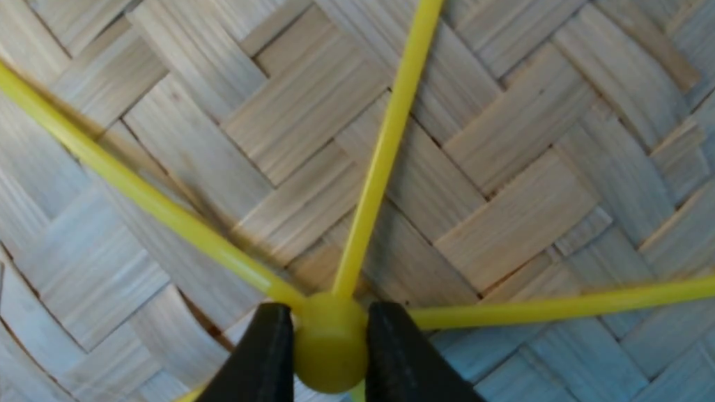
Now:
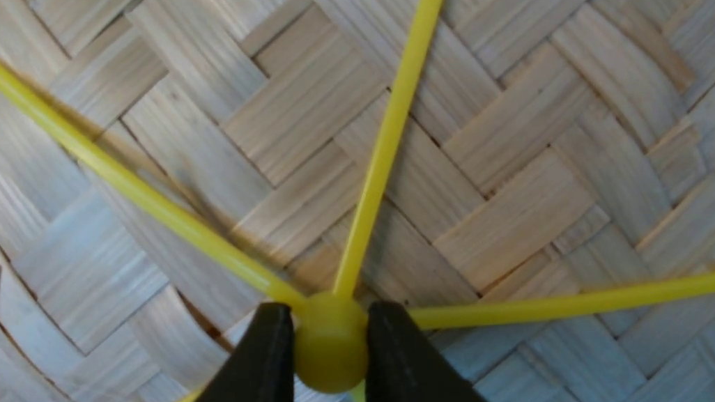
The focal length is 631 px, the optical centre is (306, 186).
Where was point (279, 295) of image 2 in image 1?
moved
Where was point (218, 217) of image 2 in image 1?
moved
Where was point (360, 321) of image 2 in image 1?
on the gripper
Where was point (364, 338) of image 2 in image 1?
on the gripper
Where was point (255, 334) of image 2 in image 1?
on the gripper
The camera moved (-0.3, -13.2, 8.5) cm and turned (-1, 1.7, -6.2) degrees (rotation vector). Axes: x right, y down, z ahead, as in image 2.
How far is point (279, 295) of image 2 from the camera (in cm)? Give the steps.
In image 1: it moved, so can't triangulate
Estimated depth ~ 12.5 cm
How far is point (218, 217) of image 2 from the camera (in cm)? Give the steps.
In image 1: it moved, so can't triangulate
Estimated depth ~ 12.8 cm
